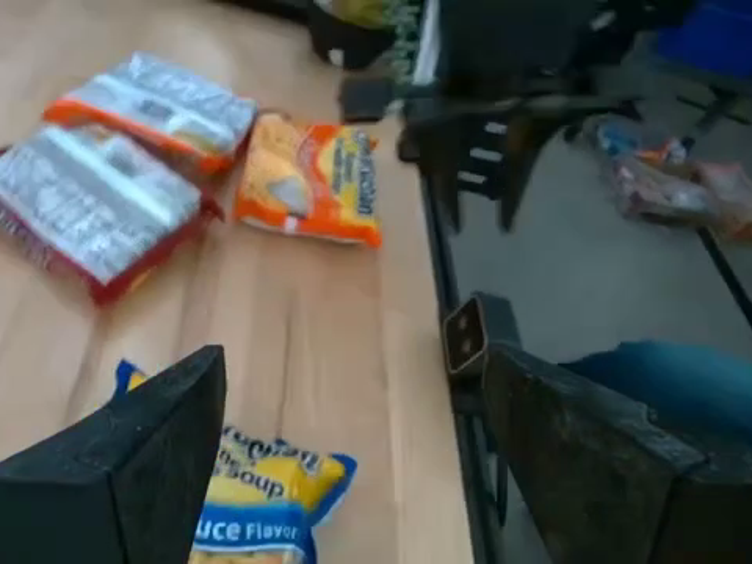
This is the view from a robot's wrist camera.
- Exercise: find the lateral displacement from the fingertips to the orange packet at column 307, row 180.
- left by 1.4 centimeters
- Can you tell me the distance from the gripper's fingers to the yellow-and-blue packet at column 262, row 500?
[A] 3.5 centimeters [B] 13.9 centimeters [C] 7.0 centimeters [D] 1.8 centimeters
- [B] 13.9 centimeters
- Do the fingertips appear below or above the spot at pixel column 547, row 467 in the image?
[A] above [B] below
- [A] above
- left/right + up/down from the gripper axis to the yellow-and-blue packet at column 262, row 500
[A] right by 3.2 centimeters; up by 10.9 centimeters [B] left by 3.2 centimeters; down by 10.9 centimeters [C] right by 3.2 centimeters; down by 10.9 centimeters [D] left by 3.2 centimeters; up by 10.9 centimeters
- [B] left by 3.2 centimeters; down by 10.9 centimeters
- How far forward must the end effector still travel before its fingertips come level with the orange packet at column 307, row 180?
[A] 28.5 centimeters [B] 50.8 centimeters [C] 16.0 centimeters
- [A] 28.5 centimeters
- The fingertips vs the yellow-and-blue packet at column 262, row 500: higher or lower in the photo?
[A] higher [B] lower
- [A] higher
